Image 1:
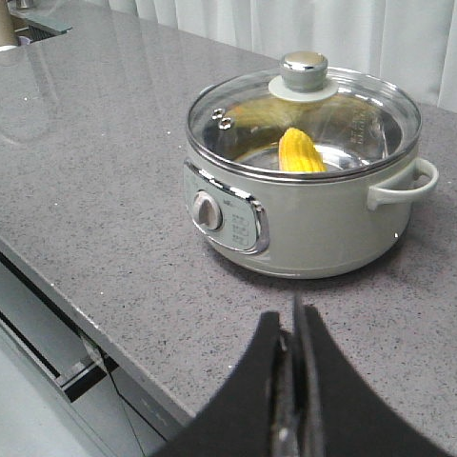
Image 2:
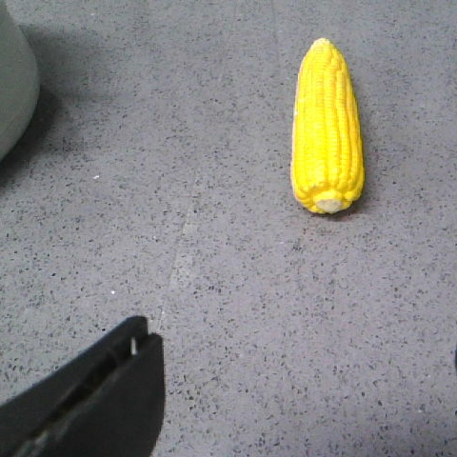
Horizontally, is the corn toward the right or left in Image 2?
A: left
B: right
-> B: right
